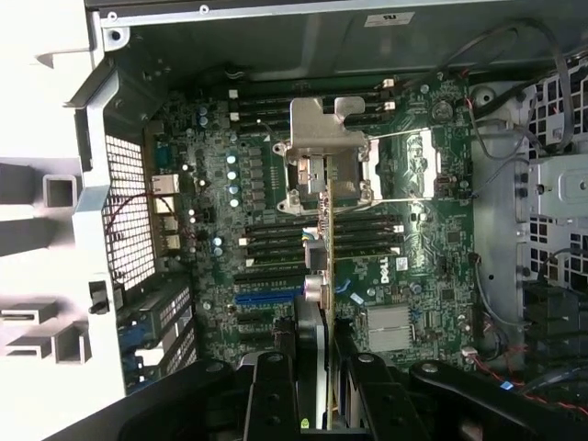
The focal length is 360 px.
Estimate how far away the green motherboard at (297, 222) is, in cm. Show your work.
Physical span ≈ 30.6 cm
Endpoints: (158, 222), (472, 222)
Apparent span = 472 - 158 = 314 px
Depth = focal length × physical span / apparent span = 360 × 30.6 / 314 = 35.1 cm
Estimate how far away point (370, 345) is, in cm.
36.2
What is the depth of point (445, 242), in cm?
36.0
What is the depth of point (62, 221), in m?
0.364
